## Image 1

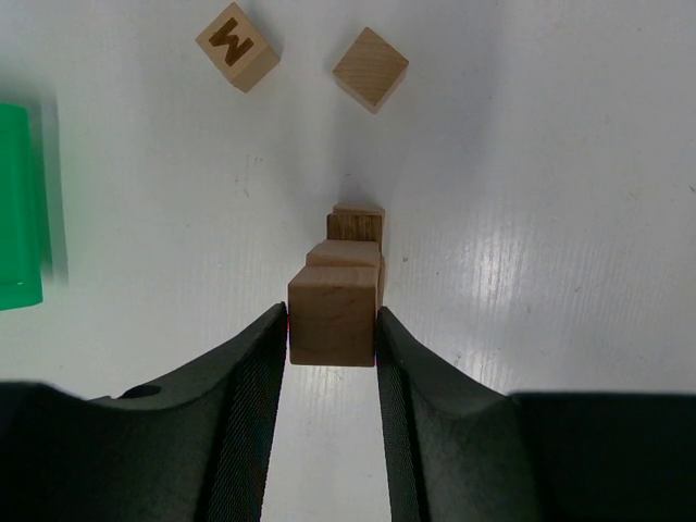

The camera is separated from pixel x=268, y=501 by 31 centimetres.
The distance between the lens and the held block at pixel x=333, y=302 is 14 centimetres.
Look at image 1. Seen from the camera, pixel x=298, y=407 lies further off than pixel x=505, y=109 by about 5 centimetres.
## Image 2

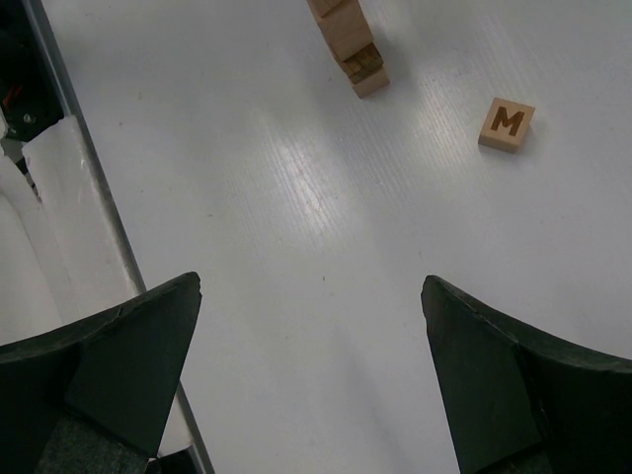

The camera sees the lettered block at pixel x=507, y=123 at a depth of 28 centimetres.
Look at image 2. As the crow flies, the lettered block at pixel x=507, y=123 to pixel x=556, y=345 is 24 centimetres.
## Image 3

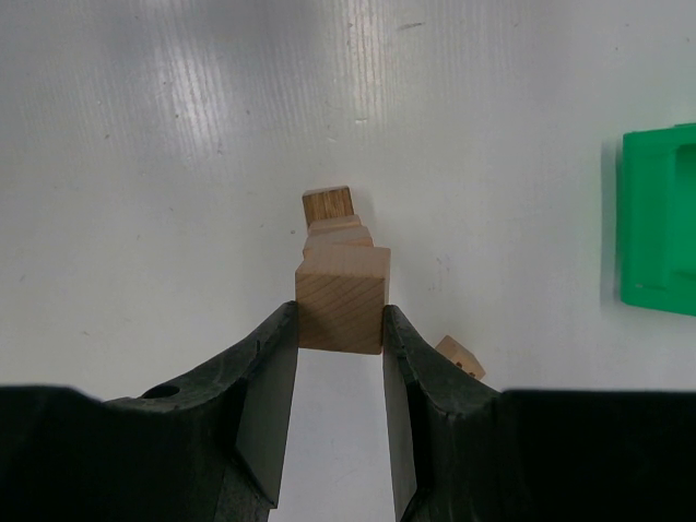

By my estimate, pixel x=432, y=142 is 30 centimetres from the camera.
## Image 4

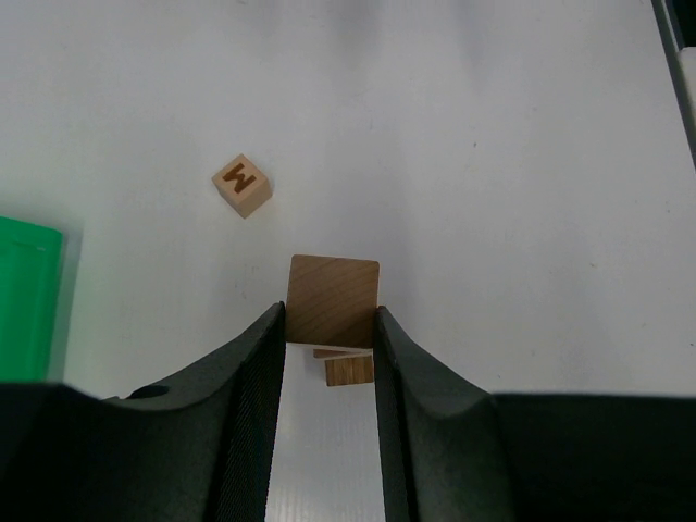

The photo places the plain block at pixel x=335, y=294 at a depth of 14 centimetres.
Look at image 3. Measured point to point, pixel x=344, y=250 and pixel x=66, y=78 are 25 centimetres apart.
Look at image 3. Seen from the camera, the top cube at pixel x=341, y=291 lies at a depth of 14 centimetres.
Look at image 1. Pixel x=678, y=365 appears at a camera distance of 28 centimetres.
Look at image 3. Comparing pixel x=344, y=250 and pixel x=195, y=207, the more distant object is pixel x=195, y=207.
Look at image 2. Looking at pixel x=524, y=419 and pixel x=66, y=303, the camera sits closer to pixel x=524, y=419.
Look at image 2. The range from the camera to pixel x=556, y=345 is 8 centimetres.
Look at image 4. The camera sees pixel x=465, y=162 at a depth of 36 centimetres.
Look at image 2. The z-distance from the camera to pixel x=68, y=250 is 46 centimetres.
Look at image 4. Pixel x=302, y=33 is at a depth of 38 centimetres.
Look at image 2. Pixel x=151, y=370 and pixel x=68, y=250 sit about 43 centimetres from each other.
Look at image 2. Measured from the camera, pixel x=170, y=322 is 12 centimetres away.
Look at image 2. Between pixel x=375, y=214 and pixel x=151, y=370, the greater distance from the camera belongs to pixel x=375, y=214.
